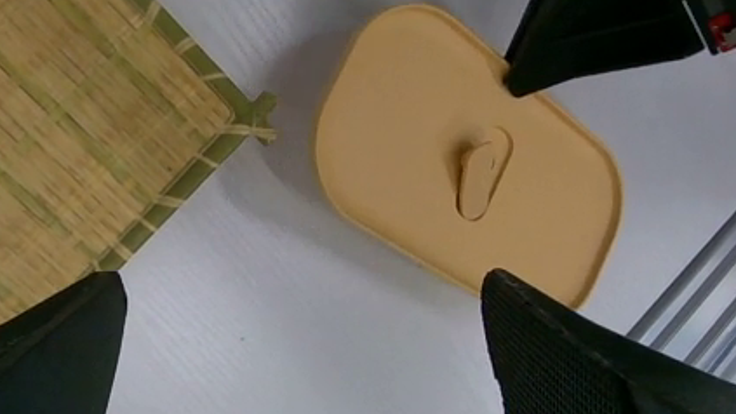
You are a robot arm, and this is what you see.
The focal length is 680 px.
Operator: Can the hand, opened 20 cm, get around the tan lid near (475, 178)? True or false?
Robot: True.
Operator: What depth would a depth sensor at the camera report for the tan lid near (475, 178)?
Robot: 30.7 cm.
